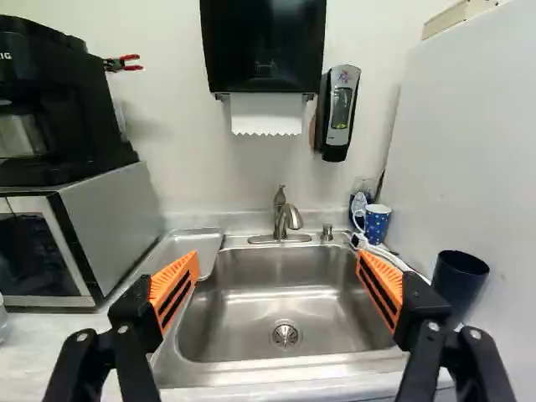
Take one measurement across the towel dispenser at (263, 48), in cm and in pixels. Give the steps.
Actual size ≈ 28.8 cm
Edges: (203, 48), (322, 48)
Size in the image = 322 - 203 = 119 px
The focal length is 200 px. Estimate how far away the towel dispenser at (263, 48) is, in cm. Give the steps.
Distance from the camera = focal length × actual size / size in the image = 200 × 28.8 / 119 = 48.4 cm
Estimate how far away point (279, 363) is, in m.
0.398
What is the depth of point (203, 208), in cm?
86.4
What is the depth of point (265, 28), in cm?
46.1
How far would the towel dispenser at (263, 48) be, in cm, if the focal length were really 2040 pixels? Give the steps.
Distance from the camera = focal length × actual size / size in the image = 2040 × 28.8 / 119 = 493.7 cm
